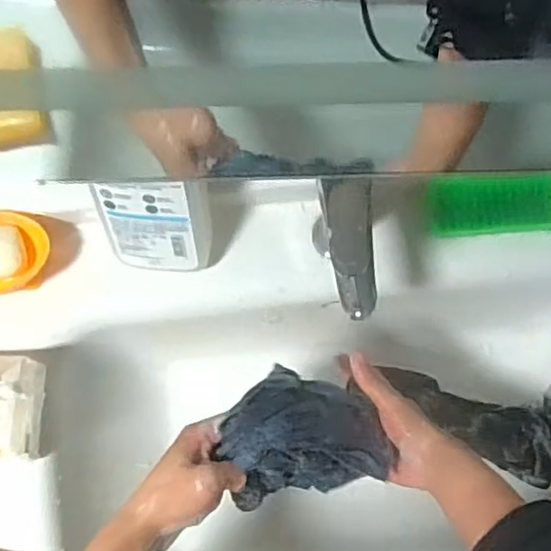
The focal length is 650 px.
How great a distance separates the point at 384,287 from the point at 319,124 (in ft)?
0.658

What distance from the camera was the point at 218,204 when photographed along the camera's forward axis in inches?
23.86

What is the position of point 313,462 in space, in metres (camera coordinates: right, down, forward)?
(0.031, 0.152, 0.504)

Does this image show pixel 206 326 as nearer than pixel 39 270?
No

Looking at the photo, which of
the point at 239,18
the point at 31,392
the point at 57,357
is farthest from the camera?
the point at 239,18

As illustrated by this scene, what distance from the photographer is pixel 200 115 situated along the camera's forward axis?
1.801 ft

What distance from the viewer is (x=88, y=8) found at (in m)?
0.540

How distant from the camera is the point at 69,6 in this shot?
0.539 metres

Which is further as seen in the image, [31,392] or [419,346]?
[419,346]

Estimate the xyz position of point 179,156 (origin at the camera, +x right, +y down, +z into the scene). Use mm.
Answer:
(-74, -89, 552)

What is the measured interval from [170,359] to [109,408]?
0.086 metres

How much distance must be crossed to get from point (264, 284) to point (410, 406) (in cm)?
20.0

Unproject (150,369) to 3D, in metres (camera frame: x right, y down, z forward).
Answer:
(-0.134, 0.108, 0.717)

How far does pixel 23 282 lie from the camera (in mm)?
626

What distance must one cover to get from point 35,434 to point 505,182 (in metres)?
0.483

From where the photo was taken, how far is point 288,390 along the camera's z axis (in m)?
0.496

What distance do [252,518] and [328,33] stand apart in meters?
0.517

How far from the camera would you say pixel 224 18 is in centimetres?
72.3

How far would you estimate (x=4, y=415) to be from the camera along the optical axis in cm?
56.1

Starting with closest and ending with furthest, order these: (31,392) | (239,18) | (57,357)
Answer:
(31,392) < (57,357) < (239,18)

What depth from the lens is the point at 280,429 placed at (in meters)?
0.481

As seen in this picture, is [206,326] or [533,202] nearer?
[533,202]

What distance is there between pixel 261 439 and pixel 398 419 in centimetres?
12.5
